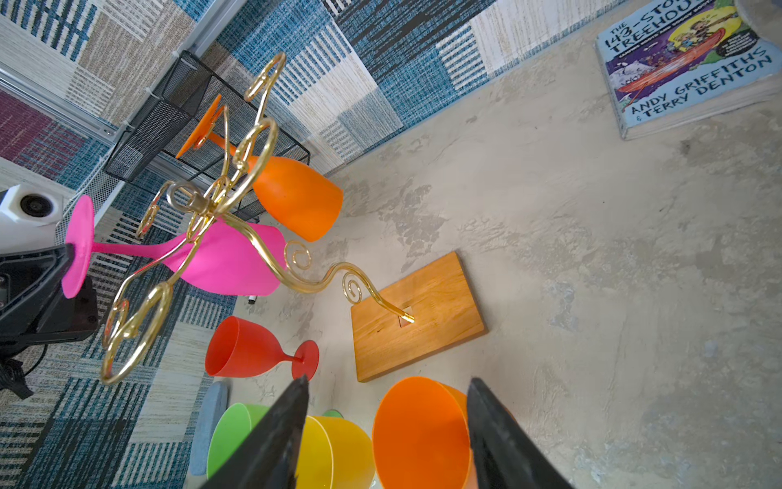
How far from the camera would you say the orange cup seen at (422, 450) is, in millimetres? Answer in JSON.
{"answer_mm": 245}
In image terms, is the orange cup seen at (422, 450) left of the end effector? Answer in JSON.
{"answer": false}
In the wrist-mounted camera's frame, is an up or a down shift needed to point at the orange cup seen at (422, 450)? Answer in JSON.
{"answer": "down"}
